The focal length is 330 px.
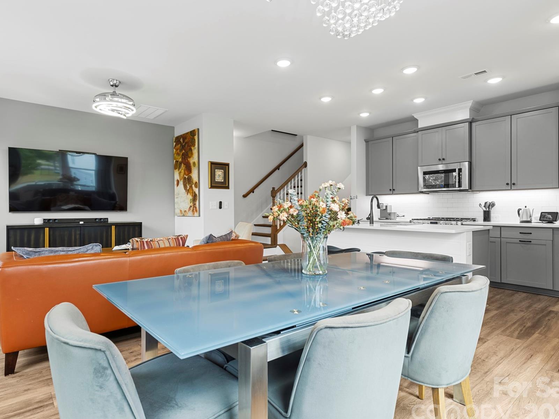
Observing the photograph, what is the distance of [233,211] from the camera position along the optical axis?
6228 mm

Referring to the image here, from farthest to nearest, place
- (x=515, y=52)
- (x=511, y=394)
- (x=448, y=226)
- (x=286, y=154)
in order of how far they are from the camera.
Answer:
(x=286, y=154), (x=448, y=226), (x=515, y=52), (x=511, y=394)

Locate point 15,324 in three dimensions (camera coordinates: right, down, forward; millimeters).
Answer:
(-1755, 768, 2062)

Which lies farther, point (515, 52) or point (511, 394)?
point (515, 52)

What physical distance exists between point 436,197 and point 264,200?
367 centimetres

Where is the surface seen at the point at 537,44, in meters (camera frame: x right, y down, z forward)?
(2.44, -1.59, 3.36)

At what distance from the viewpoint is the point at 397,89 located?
4554mm

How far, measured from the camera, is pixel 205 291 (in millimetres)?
1424

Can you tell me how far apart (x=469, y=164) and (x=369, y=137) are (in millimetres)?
2012

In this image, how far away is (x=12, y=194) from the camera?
450 cm

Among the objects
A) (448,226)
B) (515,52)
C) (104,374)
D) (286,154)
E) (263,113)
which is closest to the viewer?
(104,374)

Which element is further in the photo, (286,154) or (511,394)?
(286,154)

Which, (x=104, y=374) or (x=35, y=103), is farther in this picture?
(x=35, y=103)

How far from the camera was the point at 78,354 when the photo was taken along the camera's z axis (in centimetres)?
76

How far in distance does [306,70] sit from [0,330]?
12.0ft

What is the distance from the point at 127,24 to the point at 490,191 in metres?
5.29

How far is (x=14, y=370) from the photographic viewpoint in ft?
6.93

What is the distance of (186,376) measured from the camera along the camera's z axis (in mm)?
1217

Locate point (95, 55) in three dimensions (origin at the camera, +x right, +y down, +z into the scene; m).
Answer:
(-1.88, -1.58, 3.20)

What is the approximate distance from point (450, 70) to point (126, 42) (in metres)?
3.52

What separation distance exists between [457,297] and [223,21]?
2638 mm

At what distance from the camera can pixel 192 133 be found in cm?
552

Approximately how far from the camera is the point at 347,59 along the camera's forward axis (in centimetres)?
354
